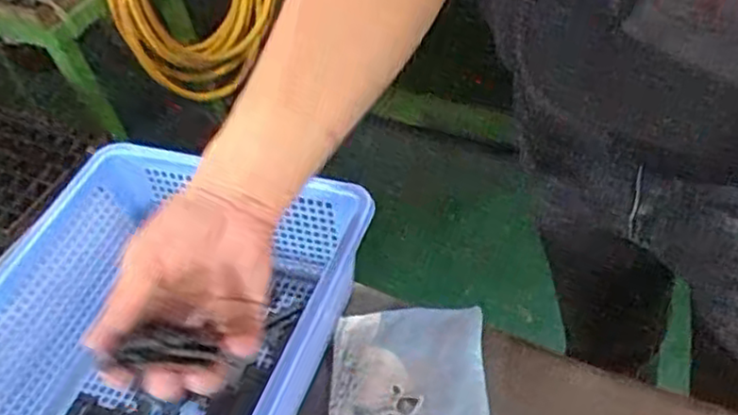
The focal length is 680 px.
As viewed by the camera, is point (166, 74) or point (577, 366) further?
point (166, 74)

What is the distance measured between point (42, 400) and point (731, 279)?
52.5 cm

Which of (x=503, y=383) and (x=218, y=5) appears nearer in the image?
(x=503, y=383)

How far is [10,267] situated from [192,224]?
0.674ft

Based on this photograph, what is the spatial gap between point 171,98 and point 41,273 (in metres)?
1.048

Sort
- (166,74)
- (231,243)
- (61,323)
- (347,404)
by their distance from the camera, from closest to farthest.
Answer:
(231,243) < (347,404) < (61,323) < (166,74)

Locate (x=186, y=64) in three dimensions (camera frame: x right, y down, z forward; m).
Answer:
(-0.348, -0.270, 1.437)

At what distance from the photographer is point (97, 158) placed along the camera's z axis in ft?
1.931

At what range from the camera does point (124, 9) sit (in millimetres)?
1298

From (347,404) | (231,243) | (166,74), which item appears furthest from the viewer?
(166,74)

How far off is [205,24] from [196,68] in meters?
0.191

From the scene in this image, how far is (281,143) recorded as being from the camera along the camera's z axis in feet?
1.317

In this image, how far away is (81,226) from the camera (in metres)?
0.567

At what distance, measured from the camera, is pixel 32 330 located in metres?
0.527

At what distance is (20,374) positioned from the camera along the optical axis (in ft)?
1.700

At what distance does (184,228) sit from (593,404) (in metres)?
0.312

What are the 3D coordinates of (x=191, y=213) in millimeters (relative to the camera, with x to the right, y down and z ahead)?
(-95, 6, 387)

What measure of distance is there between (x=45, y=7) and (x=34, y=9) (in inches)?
0.71

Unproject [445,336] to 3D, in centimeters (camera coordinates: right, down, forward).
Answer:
(6.0, 10.0, 51.1)

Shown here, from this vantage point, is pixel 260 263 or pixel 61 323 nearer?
pixel 260 263

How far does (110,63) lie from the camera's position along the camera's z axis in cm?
138.1

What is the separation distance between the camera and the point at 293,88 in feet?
1.307

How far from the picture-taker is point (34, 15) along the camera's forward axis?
1246 millimetres
